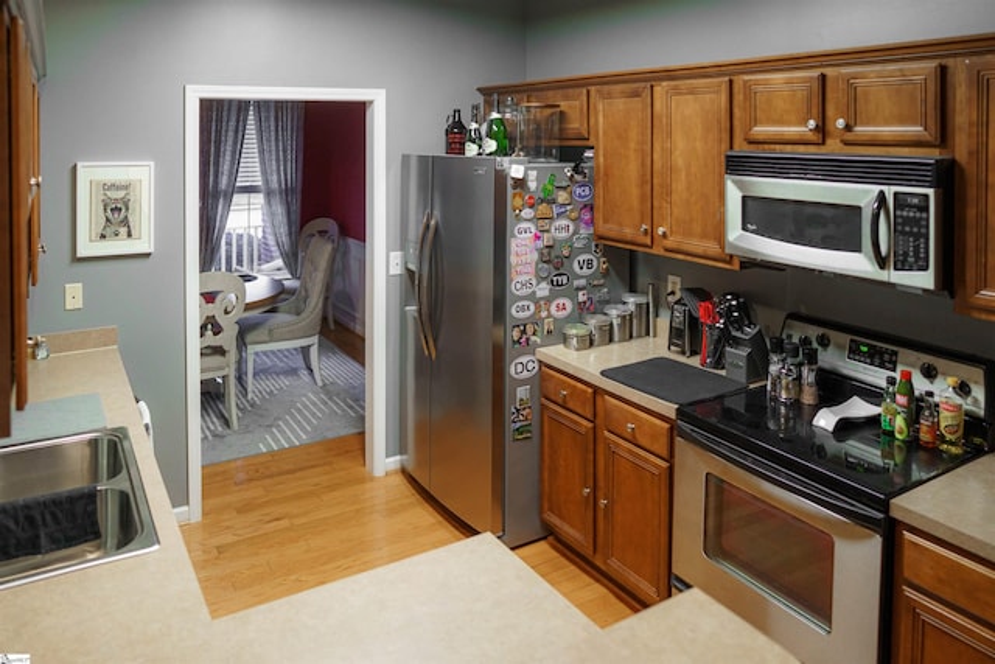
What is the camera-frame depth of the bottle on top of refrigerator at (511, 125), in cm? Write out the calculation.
Edges: (508, 95), (516, 155)
True size across the line of sight ≈ 27.8 cm
Apparent size = √((516 − 508)² + (155 − 95)²) = 61 px
Focal length ≈ 790 px
Distance = focal length × true size / apparent size = 790 × 27.8 / 61 = 360.0 cm
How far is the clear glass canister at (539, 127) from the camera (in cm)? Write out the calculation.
Edges: (538, 102), (538, 159)
True size across the line of sight ≈ 25.9 cm
Apparent size = 159 − 102 = 57 px
Distance = focal length × true size / apparent size = 790 × 25.9 / 57 = 359.0 cm
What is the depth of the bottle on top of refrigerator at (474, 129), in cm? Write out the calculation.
Edges: (475, 103), (472, 156)
True size across the line of sight ≈ 24.6 cm
Apparent size = √((475 − 472)² + (156 − 103)²) = 53 px
Distance = focal length × true size / apparent size = 790 × 24.6 / 53 = 366.7 cm
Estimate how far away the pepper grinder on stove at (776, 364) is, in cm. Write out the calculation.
Edges: (776, 336), (773, 399)
True size across the line of sight ≈ 21.6 cm
Apparent size = √((776 − 773)² + (399 − 336)²) = 63 px
Distance = focal length × true size / apparent size = 790 × 21.6 / 63 = 270.9 cm
